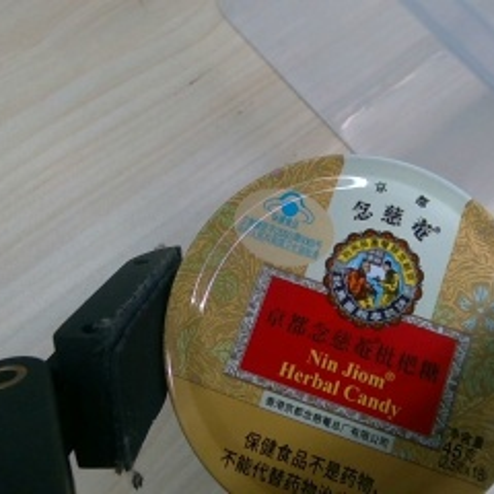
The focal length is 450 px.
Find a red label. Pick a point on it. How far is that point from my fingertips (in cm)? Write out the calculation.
Where the fingertips would meet: at (342, 277), depth ~ 11.4 cm
Red label: at (375, 371), depth ~ 7.7 cm
Ahead = object depth - fingertip depth = 7.7 - 11.4 = -3.7 cm
Right of the fingertips ~ 0.3 cm
Down from the fingertips ~ 1.4 cm
Distance = sqrt(ahead**2 + right**2 + down**2) = sqrt((-3.7)**2 + 0.3**2 + 1.4**2) = 4.0 cm
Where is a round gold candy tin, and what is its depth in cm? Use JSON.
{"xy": [355, 334], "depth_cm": 7.8}
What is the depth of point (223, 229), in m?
0.08
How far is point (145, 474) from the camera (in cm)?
15.9
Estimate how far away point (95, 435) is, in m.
0.07
